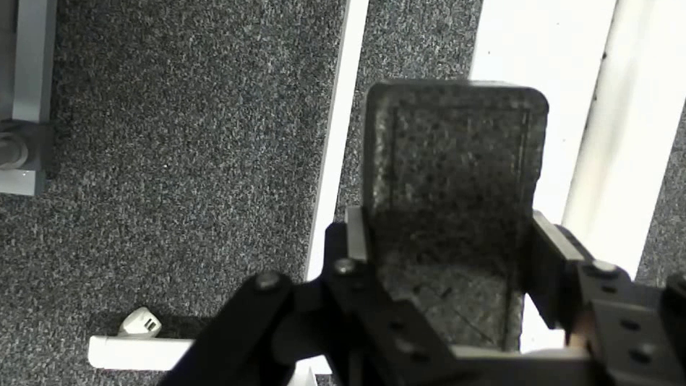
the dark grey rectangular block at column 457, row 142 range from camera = 14.9 centimetres
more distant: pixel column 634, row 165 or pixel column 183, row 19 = Pixel column 183, row 19
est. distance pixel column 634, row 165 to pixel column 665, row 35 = 5.8 centimetres
